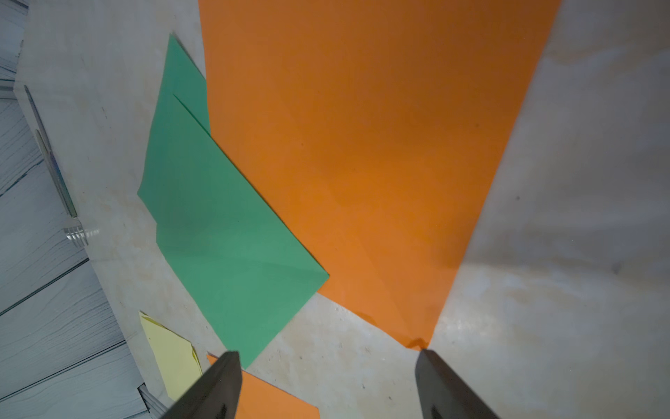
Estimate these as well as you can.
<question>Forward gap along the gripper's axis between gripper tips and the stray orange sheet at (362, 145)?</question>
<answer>about 6.6 centimetres</answer>
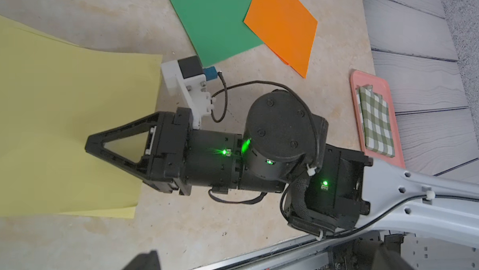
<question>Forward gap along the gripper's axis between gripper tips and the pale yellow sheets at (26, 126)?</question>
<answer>about 18.5 centimetres</answer>
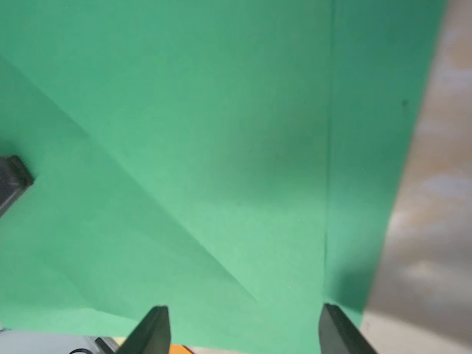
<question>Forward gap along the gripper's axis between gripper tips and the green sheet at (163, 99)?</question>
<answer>about 2.9 centimetres</answer>
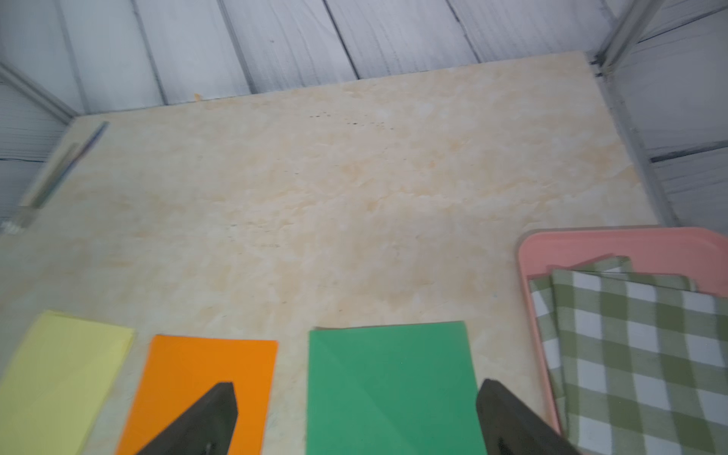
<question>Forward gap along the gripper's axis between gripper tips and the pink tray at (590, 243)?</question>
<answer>about 21.5 centimetres</answer>
